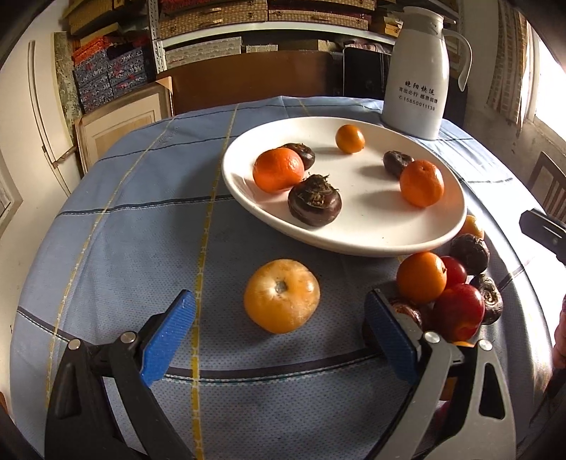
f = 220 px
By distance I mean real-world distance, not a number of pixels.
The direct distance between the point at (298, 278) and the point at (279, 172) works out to 9 cm.
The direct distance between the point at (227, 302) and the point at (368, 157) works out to 24 cm.
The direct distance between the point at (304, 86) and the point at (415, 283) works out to 113 cm.
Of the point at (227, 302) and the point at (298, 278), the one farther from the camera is the point at (227, 302).
